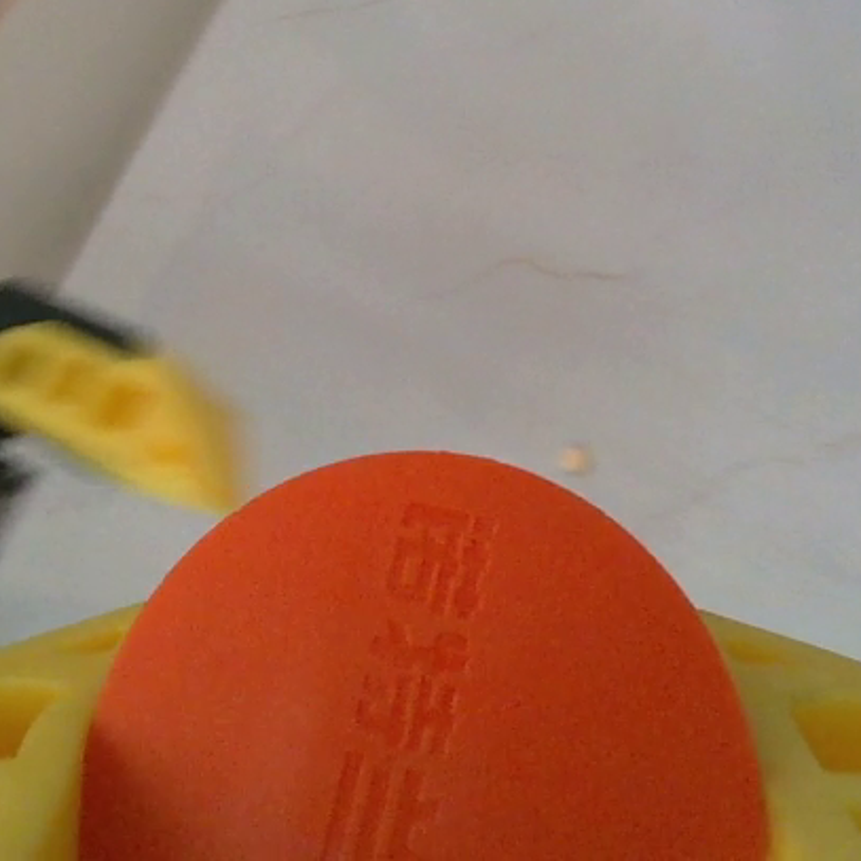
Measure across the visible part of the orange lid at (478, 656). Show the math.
Real span ≈ 4.6 cm
Edges: (117, 656), (718, 656)
Span in the image = 718 - 117 = 601 px
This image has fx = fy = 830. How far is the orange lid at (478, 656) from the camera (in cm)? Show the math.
Depth = focal length * real span / span in the image = 830 * 4.6 / 601 = 6.4 cm
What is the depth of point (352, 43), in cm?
56.9
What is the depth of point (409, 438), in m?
0.426
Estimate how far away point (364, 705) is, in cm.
6.1
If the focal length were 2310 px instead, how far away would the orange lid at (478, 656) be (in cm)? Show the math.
Depth = focal length * real span / span in the image = 2310 * 4.6 / 601 = 17.7 cm
